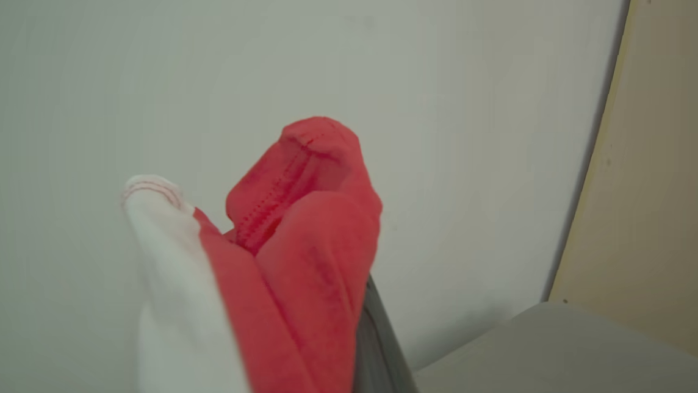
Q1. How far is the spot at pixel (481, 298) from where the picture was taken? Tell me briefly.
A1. 0.606m or so.

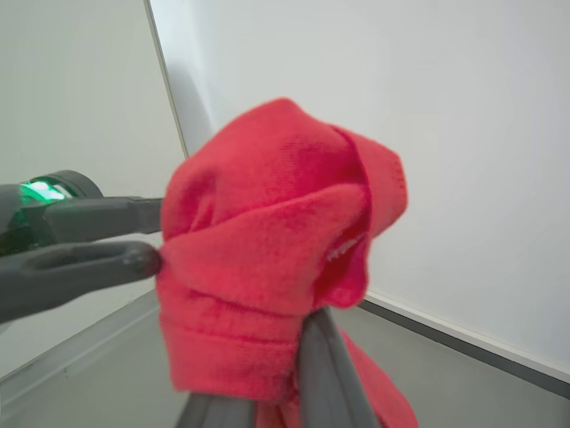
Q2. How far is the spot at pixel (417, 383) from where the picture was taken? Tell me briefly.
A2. 0.606m or so.

